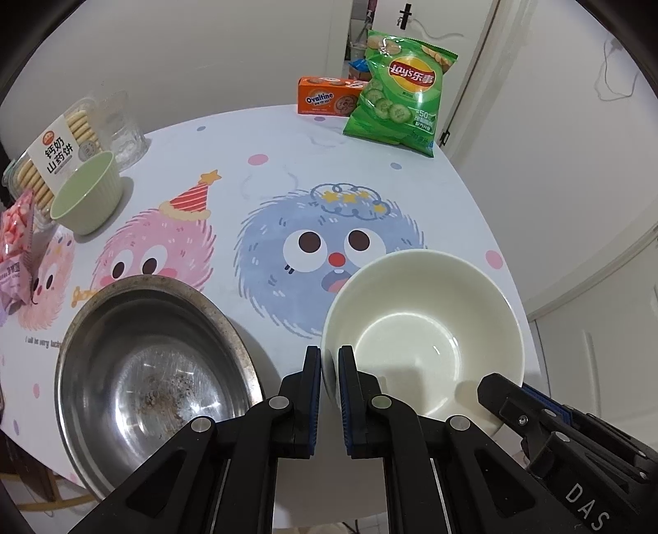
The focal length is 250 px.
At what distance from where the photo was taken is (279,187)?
25.0cm

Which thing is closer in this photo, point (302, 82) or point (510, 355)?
point (510, 355)

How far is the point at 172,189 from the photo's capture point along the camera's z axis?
24.3 centimetres

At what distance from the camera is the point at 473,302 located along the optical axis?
137mm

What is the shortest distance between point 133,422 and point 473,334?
0.267 m

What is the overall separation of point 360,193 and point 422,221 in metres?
0.072

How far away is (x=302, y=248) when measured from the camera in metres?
0.220

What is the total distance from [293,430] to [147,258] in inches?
8.99

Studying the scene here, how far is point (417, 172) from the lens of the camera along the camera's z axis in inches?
11.17

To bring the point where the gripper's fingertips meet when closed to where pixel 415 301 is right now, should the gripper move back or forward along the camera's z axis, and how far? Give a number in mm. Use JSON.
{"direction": "forward", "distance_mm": 27}

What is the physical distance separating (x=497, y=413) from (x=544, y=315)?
1176 millimetres

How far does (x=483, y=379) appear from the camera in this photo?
0.359 ft

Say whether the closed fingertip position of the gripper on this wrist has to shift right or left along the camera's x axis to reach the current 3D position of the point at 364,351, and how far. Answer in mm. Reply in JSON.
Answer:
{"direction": "right", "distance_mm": 22}

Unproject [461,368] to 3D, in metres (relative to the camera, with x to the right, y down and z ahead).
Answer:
(0.086, 0.052, 0.146)

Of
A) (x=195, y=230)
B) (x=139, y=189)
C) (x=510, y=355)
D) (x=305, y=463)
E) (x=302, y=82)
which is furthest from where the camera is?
(x=302, y=82)

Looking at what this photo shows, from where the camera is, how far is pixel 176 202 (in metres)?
0.235

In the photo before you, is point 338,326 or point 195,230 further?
point 195,230

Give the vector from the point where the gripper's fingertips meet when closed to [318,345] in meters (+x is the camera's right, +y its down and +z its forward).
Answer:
(-0.009, 0.007, 0.056)

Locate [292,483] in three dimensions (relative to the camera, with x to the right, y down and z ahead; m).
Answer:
(-0.027, 0.140, 0.141)

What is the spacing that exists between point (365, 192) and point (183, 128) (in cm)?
33.0

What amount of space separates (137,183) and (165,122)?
0.800 m

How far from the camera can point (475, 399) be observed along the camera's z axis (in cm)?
12.3

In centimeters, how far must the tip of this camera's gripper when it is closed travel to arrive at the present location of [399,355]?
5.1

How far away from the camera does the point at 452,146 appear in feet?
3.653

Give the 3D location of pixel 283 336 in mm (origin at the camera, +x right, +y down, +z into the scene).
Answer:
(-36, 36, 187)

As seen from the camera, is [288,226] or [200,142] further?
[200,142]

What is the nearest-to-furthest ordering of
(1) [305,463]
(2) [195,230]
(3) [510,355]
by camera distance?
(3) [510,355]
(1) [305,463]
(2) [195,230]
